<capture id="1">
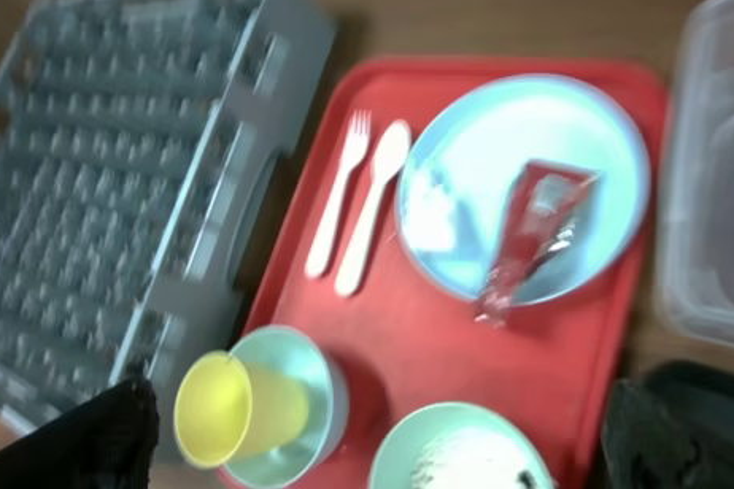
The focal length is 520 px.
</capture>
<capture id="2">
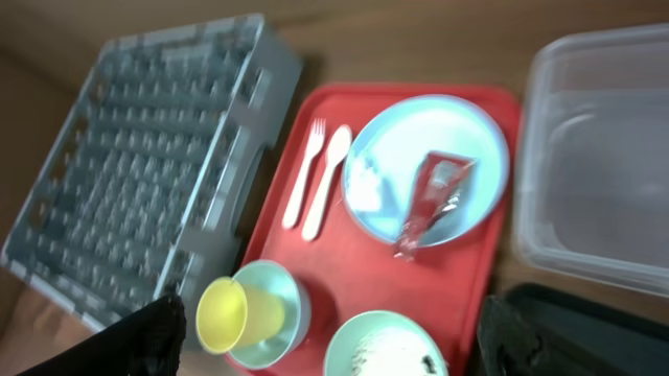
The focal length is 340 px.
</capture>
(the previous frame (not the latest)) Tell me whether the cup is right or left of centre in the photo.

Left

